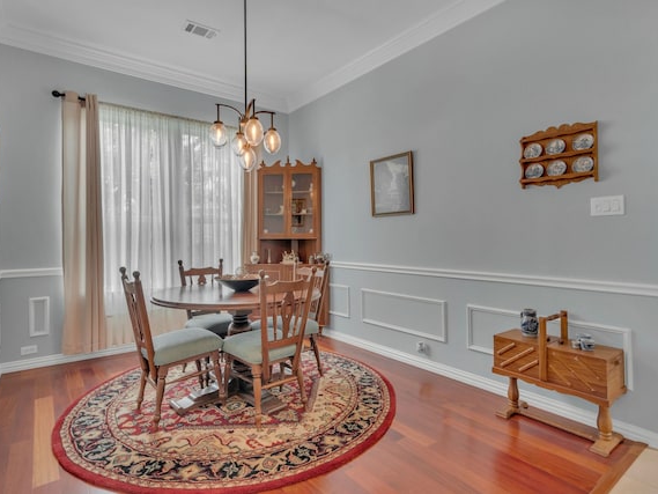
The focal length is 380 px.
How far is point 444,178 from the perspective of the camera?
3.24 metres

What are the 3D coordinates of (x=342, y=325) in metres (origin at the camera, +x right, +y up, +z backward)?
(0.16, -0.91, -4.40)

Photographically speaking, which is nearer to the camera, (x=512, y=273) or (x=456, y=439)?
(x=456, y=439)

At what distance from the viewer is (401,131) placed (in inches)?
143

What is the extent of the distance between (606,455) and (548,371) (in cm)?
47

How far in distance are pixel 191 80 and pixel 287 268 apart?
2.41 m

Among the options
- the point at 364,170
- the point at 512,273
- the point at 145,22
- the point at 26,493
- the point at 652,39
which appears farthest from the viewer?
the point at 364,170

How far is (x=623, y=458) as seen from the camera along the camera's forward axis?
2044mm

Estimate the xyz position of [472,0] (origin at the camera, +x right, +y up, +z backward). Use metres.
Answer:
(1.11, 1.90, -2.94)

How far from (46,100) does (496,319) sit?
4.41 m

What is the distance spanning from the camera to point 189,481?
1.84 metres

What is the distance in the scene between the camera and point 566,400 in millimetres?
2497

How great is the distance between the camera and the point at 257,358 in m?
2.41

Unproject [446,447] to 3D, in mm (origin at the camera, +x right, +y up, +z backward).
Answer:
(669, -1137, -2161)

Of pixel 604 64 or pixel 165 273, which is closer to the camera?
pixel 604 64

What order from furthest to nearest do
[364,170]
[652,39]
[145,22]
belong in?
[364,170]
[145,22]
[652,39]

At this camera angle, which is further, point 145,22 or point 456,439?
point 145,22

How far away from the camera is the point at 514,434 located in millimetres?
2296

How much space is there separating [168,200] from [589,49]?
3900mm

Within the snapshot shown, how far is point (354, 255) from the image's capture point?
423cm

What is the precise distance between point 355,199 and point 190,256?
6.49 ft

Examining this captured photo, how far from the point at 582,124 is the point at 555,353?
1420 mm

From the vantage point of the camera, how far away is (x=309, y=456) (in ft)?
6.71
